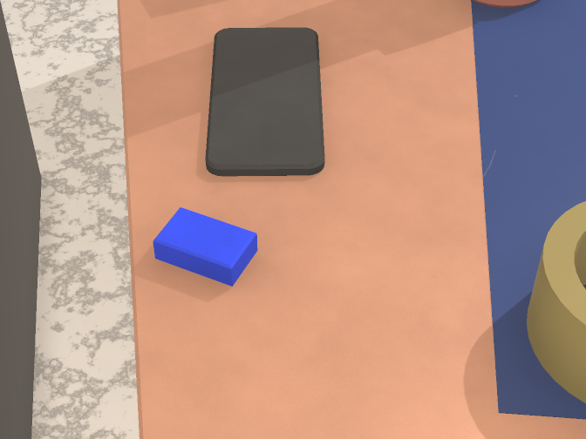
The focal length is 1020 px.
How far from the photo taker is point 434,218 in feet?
1.87

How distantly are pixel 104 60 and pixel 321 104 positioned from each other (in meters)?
1.43

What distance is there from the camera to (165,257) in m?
0.54

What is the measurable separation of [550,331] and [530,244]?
8.6cm

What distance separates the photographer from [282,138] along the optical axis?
1.992 ft

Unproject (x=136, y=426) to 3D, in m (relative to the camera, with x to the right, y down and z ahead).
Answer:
(-0.212, 0.281, 1.381)

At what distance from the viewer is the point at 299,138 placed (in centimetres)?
60.8

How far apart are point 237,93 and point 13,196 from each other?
0.87 metres

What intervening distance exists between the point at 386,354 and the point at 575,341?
9.1 cm

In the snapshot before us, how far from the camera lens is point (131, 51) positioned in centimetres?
68.5

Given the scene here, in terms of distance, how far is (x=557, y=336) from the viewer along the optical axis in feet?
1.55

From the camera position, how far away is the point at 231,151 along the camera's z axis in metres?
0.60

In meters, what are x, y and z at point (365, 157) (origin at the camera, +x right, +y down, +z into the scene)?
(0.043, -0.037, 0.608)

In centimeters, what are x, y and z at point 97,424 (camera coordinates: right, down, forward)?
(-26.6, 27.9, 138.3)

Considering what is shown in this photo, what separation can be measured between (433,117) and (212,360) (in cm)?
22.9

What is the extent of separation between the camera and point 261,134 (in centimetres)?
61.0

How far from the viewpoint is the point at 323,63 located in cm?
67.6
